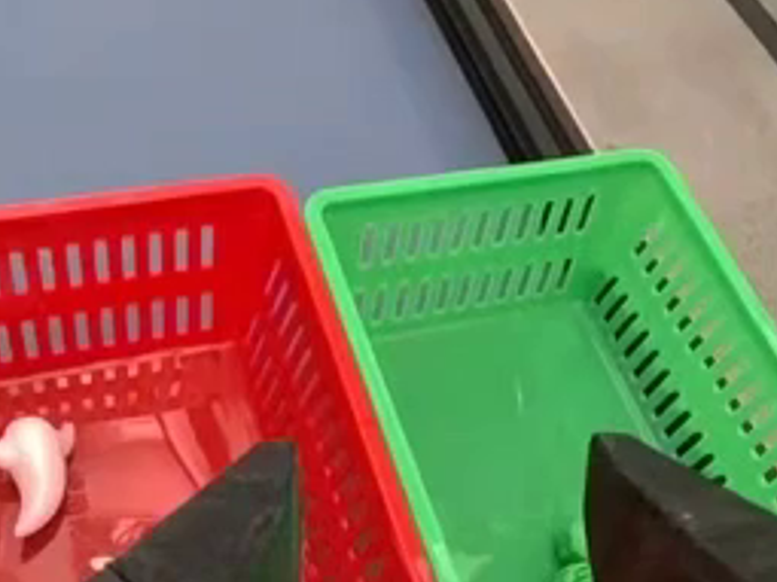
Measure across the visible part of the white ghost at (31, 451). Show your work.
Physical size ≈ 2.6 cm
Opposite edges: (17, 418), (56, 511)
Apparent size = √((56 − 17)² + (511 − 418)²) = 101 px
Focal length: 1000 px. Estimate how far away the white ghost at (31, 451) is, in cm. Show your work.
Distance = focal length × physical size / apparent size = 1000 × 2.6 / 101 = 25.7 cm
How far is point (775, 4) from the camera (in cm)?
193.9
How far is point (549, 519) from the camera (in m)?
0.28
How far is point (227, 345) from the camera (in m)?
0.29
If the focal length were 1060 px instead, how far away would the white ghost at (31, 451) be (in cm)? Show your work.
Distance = focal length × physical size / apparent size = 1060 × 2.6 / 101 = 27.3 cm
